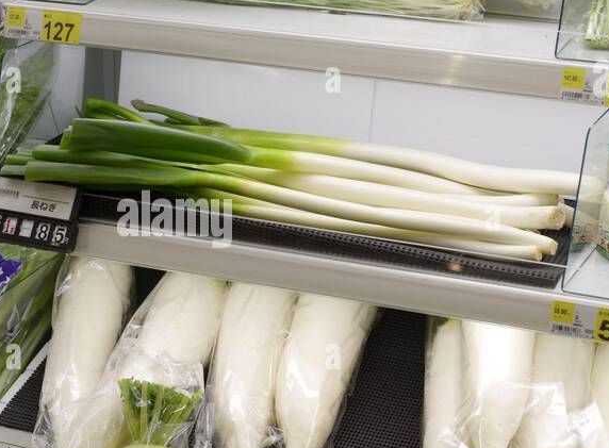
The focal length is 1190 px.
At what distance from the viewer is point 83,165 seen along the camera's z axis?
7.02 ft

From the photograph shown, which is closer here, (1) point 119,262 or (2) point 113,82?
(1) point 119,262

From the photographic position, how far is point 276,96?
256 cm

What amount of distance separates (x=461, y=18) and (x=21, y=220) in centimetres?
86

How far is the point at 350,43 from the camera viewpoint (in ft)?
6.37

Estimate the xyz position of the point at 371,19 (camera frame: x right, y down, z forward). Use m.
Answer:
(0.12, -0.36, 2.15)

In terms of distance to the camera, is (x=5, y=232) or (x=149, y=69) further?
(x=149, y=69)

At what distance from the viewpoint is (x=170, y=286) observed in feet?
7.55

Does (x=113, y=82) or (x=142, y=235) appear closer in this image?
(x=142, y=235)

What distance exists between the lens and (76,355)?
2178 millimetres

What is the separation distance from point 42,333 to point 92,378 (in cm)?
23

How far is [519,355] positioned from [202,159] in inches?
26.0

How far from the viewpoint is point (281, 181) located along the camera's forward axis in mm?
2177

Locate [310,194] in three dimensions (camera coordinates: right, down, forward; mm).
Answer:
(9, -53, 2136)

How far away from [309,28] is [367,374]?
646 millimetres

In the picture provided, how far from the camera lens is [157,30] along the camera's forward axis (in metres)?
2.04

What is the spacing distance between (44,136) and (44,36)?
34cm

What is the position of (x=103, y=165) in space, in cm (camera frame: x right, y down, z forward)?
(-37, -11, 215)

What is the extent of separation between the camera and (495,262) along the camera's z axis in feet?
6.57

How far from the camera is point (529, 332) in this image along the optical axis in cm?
215

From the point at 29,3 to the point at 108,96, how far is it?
53cm
